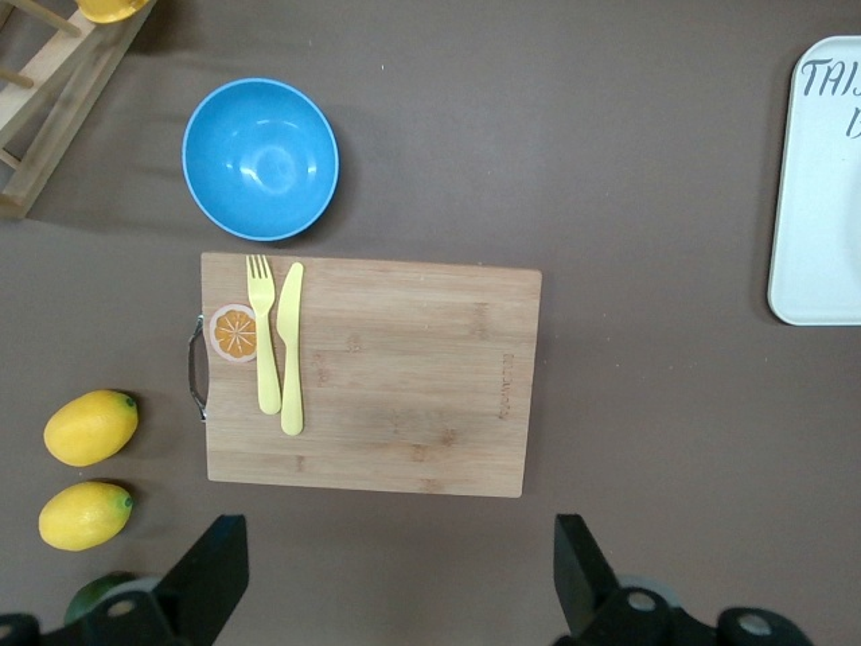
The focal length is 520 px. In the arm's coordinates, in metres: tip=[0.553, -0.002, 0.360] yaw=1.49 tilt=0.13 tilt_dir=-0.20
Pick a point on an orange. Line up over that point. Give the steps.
Orange: pixel (232, 323)
Going straight down, the gripper lands at: (429, 316)
Gap right in the picture: about -0.192 m
Gap up in the picture: about -0.004 m
Picture right, in the arm's axes = (cos(yaw), sin(yaw)) = (cos(1.49), sin(1.49)) = (0.081, 0.997)
Picture up, in the arm's axes = (-sin(yaw), cos(yaw)) = (-0.997, 0.081)
Move = gap right * picture right + gap up * picture up = -0.192 * (0.081, 0.997) + (-0.004) * (-0.997, 0.081) = (-0.012, -0.192) m
New position = tip + move = (0.553, -0.002) + (-0.012, -0.192) = (0.541, -0.194) m
Distance to move = sqrt((-0.012)^2 + (-0.192)^2) = 0.192 m
Lined up before moving (within 0.02 m)? 0.192 >= 0.02, so no
